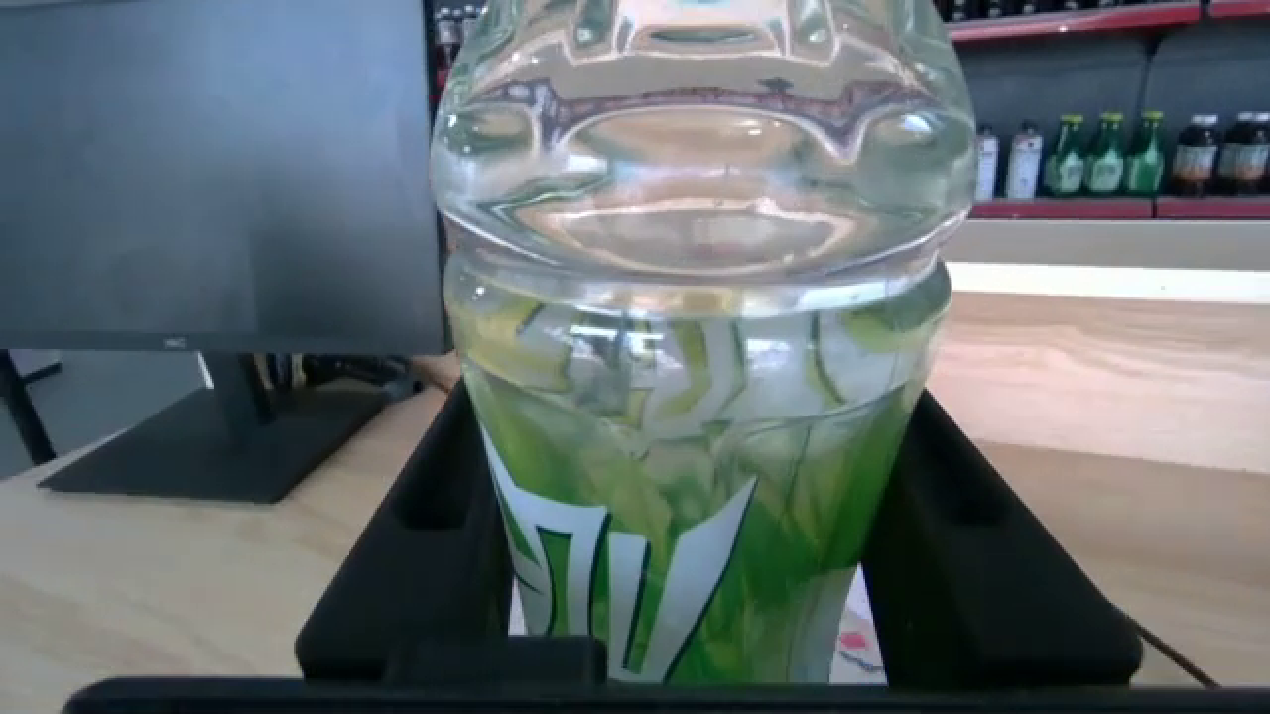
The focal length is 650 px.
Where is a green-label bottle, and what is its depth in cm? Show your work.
Location: (1143, 165)
Endpoints: (1143, 112), (1143, 195)
Span in pixels = 195 - 112 = 83 px
Physical span ≈ 19.7 cm
Depth = focal length × physical span / span in pixels = 650 × 19.7 / 83 = 154.3 cm
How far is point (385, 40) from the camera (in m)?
0.451
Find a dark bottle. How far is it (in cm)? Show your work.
Location: (1197, 141)
Endpoints: (1188, 195), (1203, 115)
Span in pixels = √((1203 - 1188)² + (195 - 115)²) = 81 px
Physical span ≈ 17.5 cm
Depth = focal length × physical span / span in pixels = 650 × 17.5 / 81 = 140.4 cm
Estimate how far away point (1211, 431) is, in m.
0.446
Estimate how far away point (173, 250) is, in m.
0.527
